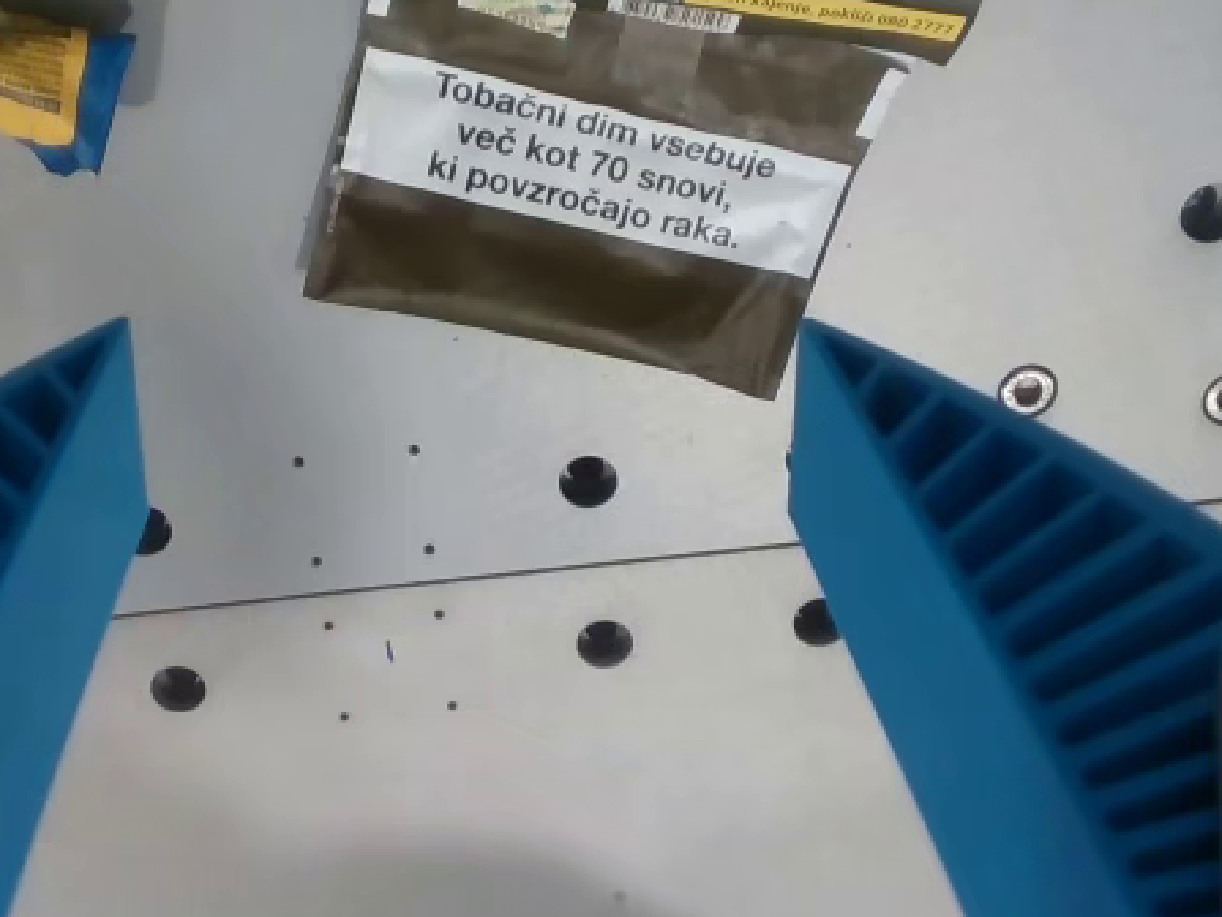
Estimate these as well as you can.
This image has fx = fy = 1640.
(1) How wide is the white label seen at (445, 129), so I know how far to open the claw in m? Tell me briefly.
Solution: Close to 0.034 meters.
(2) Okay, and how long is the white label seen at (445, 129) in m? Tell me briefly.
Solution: It comes to about 0.138 meters.
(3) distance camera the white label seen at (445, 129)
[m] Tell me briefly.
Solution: 0.456 meters or so.
